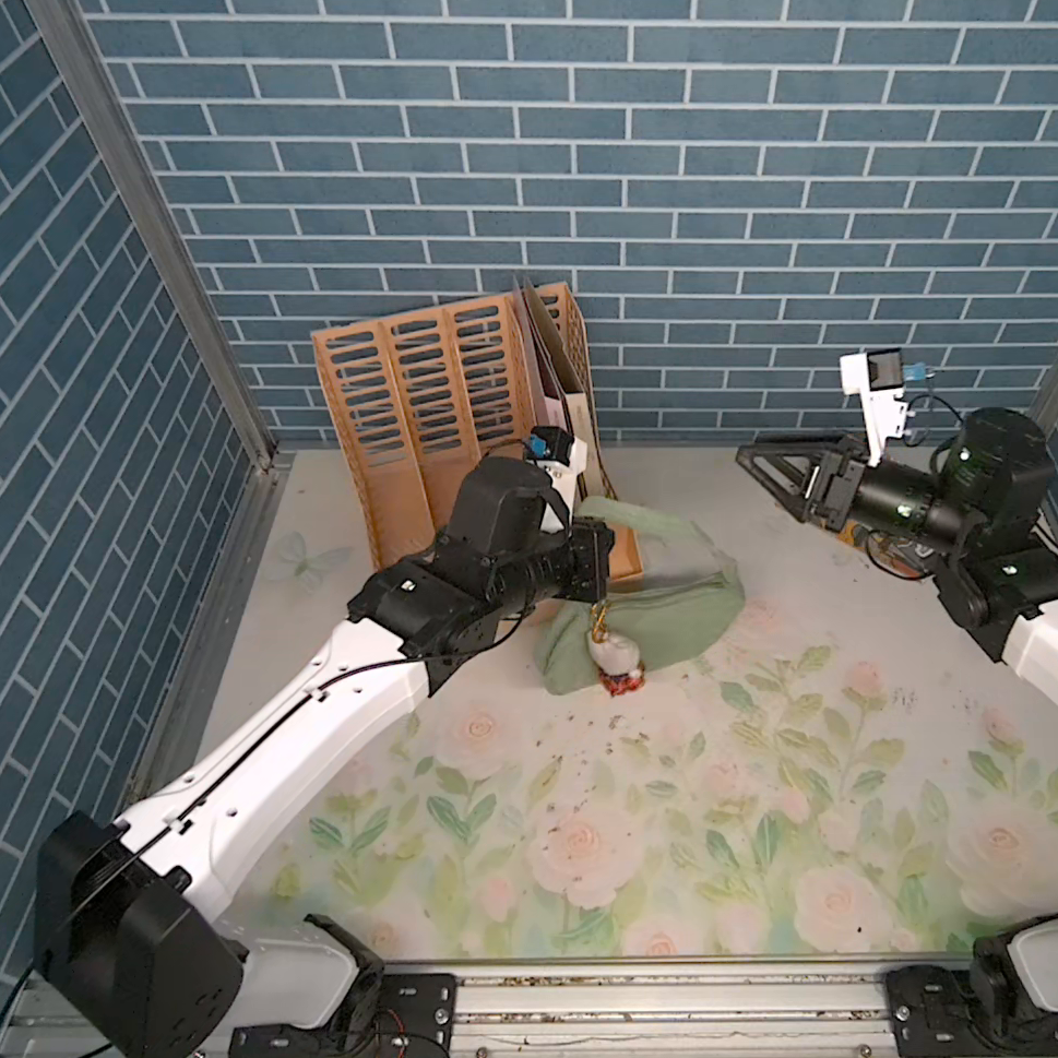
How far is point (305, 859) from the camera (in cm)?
84.8
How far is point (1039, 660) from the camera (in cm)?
54.2
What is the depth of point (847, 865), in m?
0.847
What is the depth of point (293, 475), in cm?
120.5
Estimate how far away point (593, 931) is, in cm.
80.4
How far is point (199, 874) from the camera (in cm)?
40.8
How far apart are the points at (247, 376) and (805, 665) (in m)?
0.879
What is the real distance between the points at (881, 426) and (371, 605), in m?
0.416
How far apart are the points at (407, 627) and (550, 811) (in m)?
0.443
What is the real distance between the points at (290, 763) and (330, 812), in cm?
47.9
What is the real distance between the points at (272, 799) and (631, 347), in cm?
82.3
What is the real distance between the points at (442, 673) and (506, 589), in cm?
8.4
